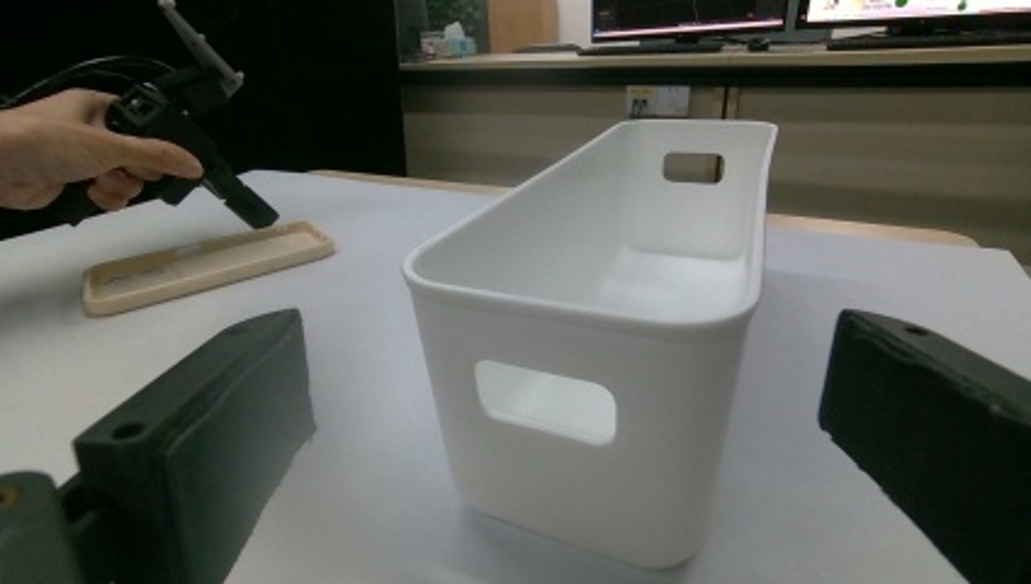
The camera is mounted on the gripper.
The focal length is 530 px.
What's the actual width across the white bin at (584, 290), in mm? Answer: Approximately 85 mm.
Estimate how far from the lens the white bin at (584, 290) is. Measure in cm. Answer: Approximately 32.0 cm.
